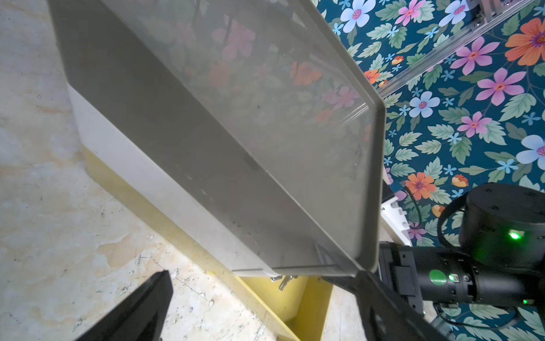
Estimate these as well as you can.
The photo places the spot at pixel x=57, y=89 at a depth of 22.6 cm.
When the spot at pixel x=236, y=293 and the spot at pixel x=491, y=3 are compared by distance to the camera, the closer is the spot at pixel x=236, y=293.
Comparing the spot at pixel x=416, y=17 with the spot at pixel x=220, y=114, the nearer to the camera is the spot at pixel x=220, y=114.
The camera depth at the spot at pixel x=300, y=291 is 33.3 cm.
